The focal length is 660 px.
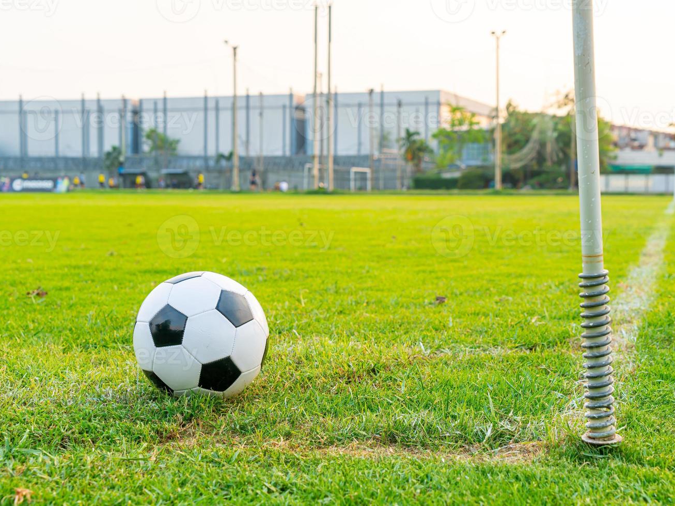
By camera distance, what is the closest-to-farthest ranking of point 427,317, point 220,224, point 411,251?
point 427,317 → point 411,251 → point 220,224

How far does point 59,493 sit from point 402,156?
233 feet

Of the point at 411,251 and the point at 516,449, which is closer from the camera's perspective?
the point at 516,449

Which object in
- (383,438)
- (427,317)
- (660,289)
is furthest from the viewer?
(660,289)

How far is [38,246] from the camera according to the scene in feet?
33.3

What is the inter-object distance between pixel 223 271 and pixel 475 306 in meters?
3.13

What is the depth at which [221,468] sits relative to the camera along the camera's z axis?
2.48 metres

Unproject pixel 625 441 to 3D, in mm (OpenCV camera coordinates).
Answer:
(1152, 754, 2600)

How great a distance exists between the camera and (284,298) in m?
5.78

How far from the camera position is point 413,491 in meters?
2.29

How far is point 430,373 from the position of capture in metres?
3.56

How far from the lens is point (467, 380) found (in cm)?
340

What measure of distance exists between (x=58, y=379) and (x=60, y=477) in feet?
3.91

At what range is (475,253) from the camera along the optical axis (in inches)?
354

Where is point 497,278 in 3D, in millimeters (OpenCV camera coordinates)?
(1671, 268, 6838)

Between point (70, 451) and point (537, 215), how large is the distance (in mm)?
16675

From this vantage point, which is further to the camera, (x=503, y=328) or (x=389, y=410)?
(x=503, y=328)

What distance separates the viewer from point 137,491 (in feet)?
7.58

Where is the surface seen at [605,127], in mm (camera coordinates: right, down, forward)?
(25849, -12101, 62888)

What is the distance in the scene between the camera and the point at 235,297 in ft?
11.0

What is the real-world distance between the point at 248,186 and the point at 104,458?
2931 inches

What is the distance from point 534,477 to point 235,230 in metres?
11.1

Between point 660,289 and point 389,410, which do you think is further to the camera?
point 660,289
